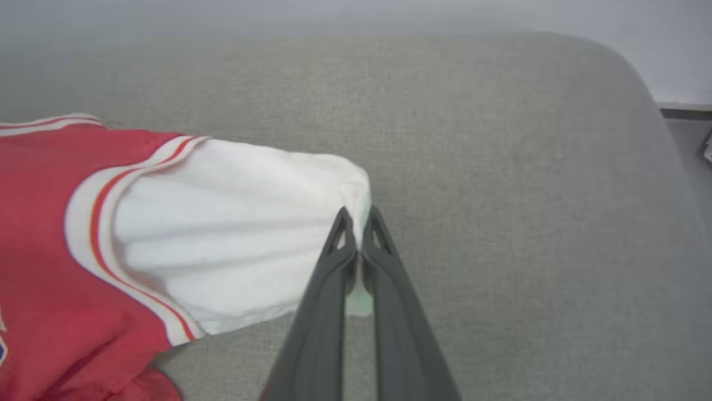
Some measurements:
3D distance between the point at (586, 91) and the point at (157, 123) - 404 mm
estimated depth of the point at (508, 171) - 217 mm
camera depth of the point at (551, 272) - 192 mm
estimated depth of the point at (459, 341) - 179 mm
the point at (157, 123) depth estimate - 240 mm
